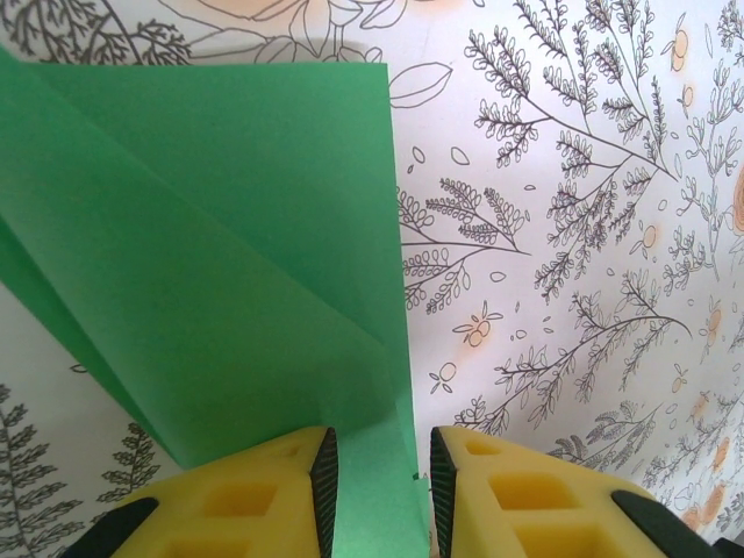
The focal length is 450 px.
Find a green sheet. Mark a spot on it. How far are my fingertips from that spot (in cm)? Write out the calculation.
Where the fingertips would meet: pixel (384, 445), depth ≈ 9.4 cm
Green sheet: pixel (200, 229), depth ≈ 8.0 cm
Forward = object depth - fingertip depth = 8.0 - 9.4 = -1.4 cm
Right of the fingertips ≈ -3.3 cm
Down from the fingertips ≈ -4.3 cm
Total distance = √(forward² + right² + down²) = √((-1.4)² + (-3.3)² + (-4.3)²) = 5.6 cm
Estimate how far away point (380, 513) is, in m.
0.112
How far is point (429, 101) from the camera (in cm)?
10.6
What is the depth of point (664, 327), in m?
0.199
